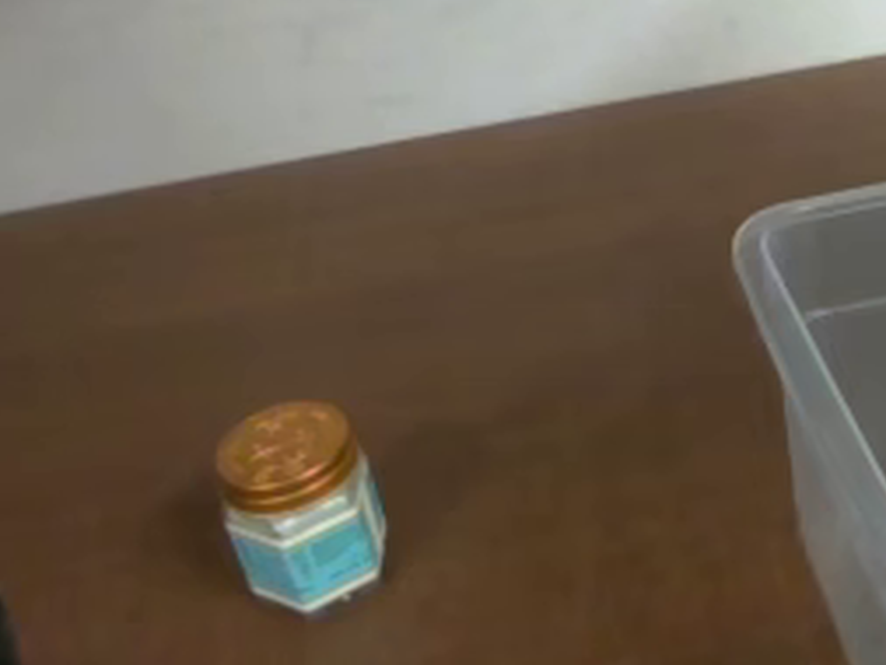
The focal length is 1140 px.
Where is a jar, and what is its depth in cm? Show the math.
Pixel: (306, 523)
Edges: (269, 412), (332, 601)
Apparent size = √((332 - 269)² + (601 - 412)²) = 199 px
Actual size ≈ 5.7 cm
Distance = focal length × actual size / apparent size = 1140 × 5.7 / 199 = 32.7 cm
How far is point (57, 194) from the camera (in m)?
0.611
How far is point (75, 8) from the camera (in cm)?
56.7
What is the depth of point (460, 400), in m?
0.413
